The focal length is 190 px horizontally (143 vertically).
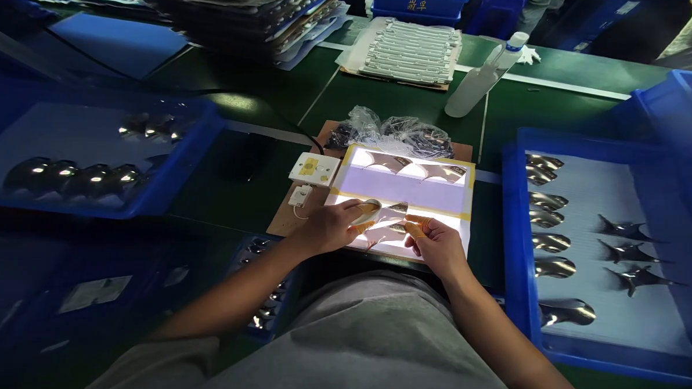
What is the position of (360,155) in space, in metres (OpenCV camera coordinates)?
(0.035, -0.117, 0.415)

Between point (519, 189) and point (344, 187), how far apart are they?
14.22 inches

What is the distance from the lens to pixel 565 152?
41.2 cm

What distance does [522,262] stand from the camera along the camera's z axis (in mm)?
298

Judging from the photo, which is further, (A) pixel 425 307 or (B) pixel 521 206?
(B) pixel 521 206

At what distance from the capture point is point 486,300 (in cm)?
23.1

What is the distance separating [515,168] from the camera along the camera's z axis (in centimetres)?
36.4

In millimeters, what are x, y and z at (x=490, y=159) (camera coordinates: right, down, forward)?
(384, -124, 445)

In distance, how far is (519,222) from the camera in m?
0.320

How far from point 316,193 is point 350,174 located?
3.75 inches

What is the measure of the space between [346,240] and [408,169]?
0.240 meters

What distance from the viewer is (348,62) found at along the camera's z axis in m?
0.593

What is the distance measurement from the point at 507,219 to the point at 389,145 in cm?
33.1

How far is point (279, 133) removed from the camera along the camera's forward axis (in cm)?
48.7

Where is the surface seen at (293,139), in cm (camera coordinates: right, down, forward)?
(-12.8, -18.5, 47.6)

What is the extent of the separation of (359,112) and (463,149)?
0.941ft

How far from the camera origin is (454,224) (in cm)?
35.0

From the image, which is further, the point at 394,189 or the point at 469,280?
the point at 394,189

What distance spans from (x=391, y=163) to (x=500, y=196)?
286 mm

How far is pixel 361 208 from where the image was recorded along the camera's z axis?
0.297 m
